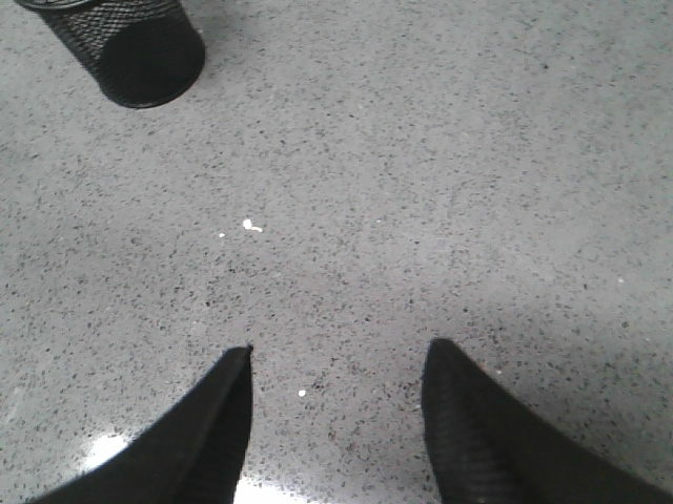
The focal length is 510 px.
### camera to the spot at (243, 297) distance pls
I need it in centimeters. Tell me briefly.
The camera is 31.0 cm from the spot at (243, 297).

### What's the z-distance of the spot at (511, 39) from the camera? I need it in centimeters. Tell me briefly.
35.8 cm or so.

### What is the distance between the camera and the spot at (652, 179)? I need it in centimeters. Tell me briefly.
Looks like 30.9 cm.

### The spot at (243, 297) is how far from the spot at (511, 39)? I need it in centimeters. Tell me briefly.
They're about 25.2 cm apart.

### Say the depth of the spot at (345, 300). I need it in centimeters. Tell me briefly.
Around 30.3 cm.

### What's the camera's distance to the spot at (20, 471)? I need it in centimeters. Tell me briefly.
It's roughly 28.8 cm from the lens.

